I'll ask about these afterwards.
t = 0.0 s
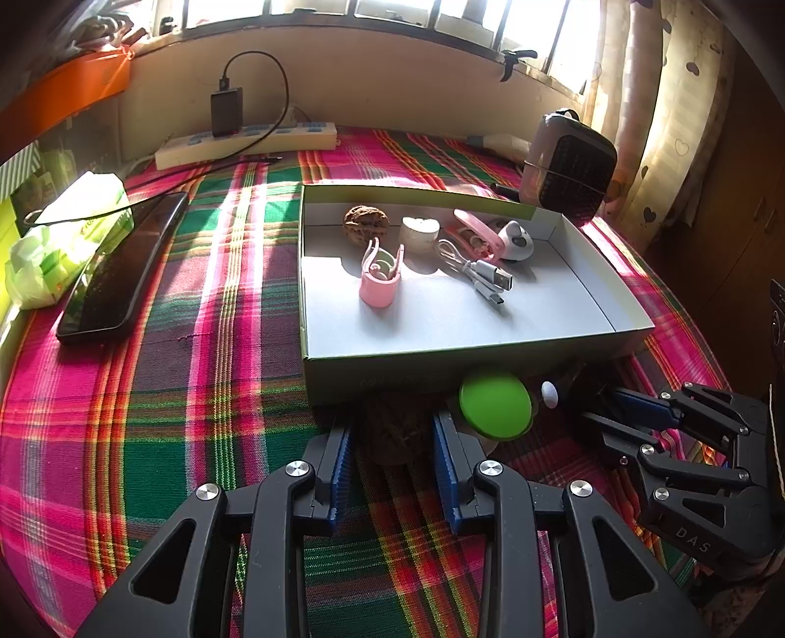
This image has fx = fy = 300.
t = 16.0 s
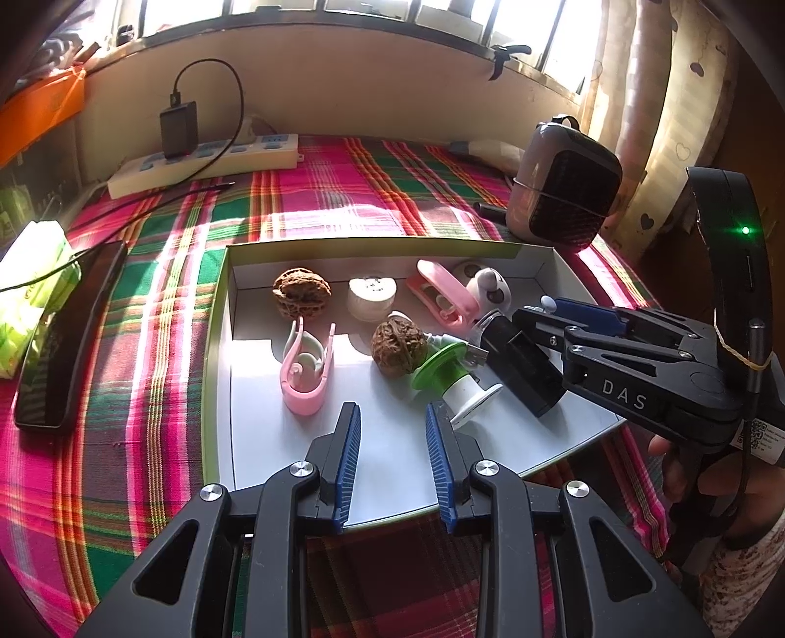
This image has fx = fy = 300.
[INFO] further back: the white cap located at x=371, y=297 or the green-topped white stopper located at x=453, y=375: white cap
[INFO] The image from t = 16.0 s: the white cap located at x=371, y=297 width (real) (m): 0.03
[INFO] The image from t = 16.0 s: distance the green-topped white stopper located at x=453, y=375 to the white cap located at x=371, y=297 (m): 0.06
